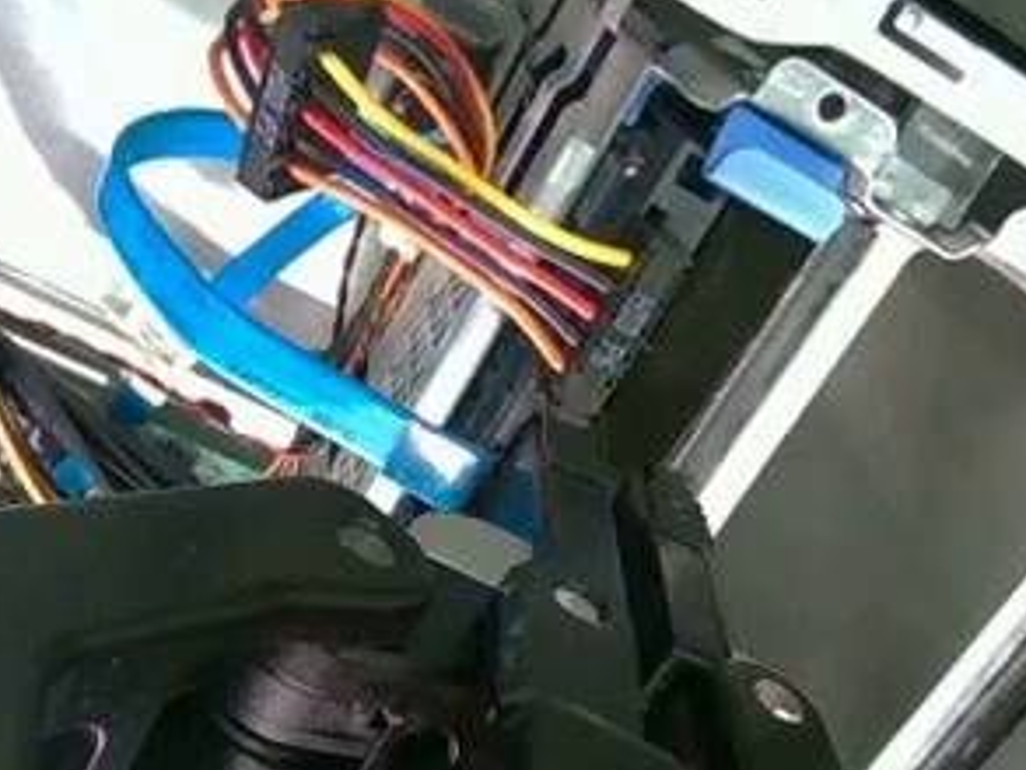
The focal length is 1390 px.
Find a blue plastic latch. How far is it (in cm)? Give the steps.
Position in the image: (765, 166)
Opposite edges: (718, 139), (844, 207)
Size in pixels = sqrt((844 - 718)^2 + (207 - 139)^2) = 143 px
Physical size ≈ 1.7 cm
Distance = focal length * physical size / size in pixels = 1390 * 1.7 / 143 = 16.5 cm
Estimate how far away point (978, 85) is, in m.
0.149
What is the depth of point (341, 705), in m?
0.116
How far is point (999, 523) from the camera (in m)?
0.214
